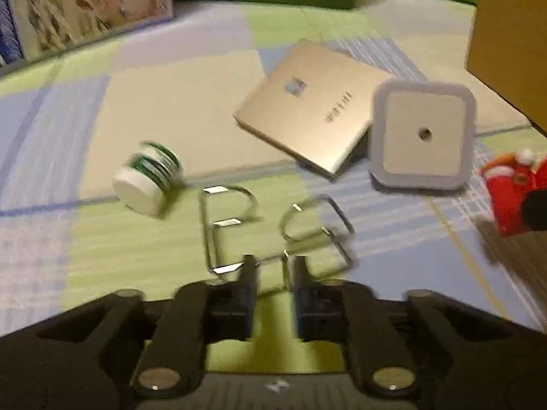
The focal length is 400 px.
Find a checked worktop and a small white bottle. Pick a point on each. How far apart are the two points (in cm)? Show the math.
Checked worktop: at (36, 149), depth ≈ 27.2 cm
Small white bottle: at (149, 179), depth ≈ 21.5 cm
Offset across the image ≈ 11.8 cm
Depth offset = 27.2 − 21.5 = 5.7 cm
Straight-line distance = √(offset across the image² + depth offset²) = √(11.8² + 5.7²) = 13.1 cm
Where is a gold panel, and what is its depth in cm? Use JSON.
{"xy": [315, 112], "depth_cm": 26.4}
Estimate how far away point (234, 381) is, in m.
0.060
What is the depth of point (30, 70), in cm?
37.1
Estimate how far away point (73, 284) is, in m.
0.187
